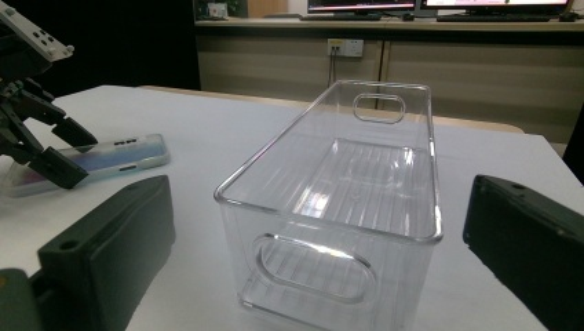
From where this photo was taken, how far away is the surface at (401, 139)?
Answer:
34.2 cm
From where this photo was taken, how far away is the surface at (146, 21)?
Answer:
113.8 cm
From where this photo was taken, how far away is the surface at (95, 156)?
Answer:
33.3 cm
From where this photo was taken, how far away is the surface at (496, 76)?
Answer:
127.6 cm
